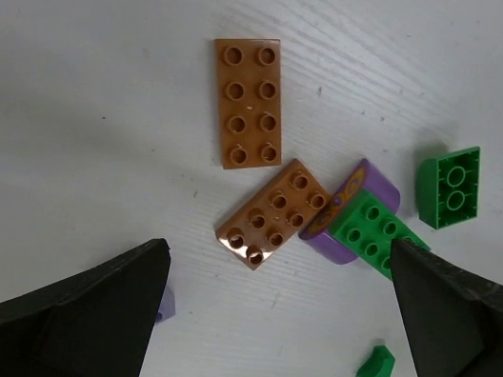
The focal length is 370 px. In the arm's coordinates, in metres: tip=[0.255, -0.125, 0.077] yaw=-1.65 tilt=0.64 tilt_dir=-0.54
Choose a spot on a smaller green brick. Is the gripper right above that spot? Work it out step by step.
Smaller green brick: pixel (374, 372)
Going straight down, the gripper lands at: (244, 199)
Offset right in the picture ≈ 0.091 m
Offset up in the picture ≈ -0.145 m
Picture right, in the arm's axes = (cos(yaw), sin(yaw)) = (cos(-1.65), sin(-1.65)) = (-0.079, -0.997)
Picture up, in the arm's axes = (-sin(yaw), cos(yaw)) = (0.997, -0.079)
Move = offset right × picture right + offset up × picture up = 0.091 × (-0.079, -0.997) + (-0.145) × (0.997, -0.079) = (-0.152, -0.079) m
Goal = tip + move = (0.255, -0.125) + (-0.152, -0.079) = (0.103, -0.204) m
Length of the move = √((-0.152)² + (-0.079)²) = 0.171 m
Lined up (within 0.02 m)? 0.171 ≥ 0.02, so no
